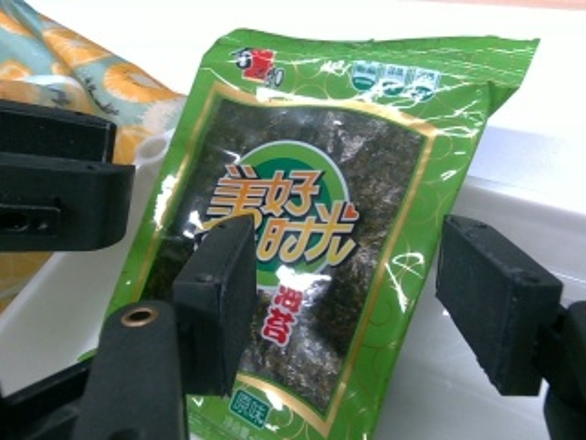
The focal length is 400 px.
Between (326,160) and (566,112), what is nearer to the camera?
(326,160)

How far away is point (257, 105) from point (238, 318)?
0.278 feet

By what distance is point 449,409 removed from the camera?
125mm

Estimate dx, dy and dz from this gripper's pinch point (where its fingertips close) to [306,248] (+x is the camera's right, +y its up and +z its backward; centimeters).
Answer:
(-1.0, -0.3, -1.6)

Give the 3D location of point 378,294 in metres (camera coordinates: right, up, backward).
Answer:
(0.025, -0.021, -0.113)

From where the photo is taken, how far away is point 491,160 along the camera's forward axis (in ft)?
0.577

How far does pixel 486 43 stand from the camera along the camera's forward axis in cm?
12.2

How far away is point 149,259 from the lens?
5.88 inches

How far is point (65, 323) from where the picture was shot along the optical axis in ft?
0.526

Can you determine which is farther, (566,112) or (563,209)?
(566,112)

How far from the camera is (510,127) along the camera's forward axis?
0.184 m

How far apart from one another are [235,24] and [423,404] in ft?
0.906

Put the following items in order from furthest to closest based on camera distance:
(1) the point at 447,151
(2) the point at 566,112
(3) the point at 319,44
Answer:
(2) the point at 566,112
(3) the point at 319,44
(1) the point at 447,151

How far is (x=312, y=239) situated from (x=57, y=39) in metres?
0.204

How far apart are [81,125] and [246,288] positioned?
8.6 cm

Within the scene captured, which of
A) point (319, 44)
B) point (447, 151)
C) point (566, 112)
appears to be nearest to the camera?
point (447, 151)

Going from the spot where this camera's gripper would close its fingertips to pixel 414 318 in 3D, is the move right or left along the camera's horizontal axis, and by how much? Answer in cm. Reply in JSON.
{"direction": "right", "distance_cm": 3.0}

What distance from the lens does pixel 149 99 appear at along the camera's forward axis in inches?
8.24

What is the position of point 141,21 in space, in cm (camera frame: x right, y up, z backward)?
(-12.3, 16.2, -32.9)

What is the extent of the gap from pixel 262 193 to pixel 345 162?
0.101 feet

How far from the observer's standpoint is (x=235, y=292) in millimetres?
80

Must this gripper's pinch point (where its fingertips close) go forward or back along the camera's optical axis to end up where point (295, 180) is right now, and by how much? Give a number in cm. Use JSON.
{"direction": "forward", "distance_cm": 2.2}

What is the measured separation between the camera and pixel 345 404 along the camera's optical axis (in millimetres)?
111

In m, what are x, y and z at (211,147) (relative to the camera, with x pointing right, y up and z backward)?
(-0.030, 0.027, -0.148)

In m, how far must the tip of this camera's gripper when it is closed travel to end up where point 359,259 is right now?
0.010

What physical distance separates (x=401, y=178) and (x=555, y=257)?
0.061 metres
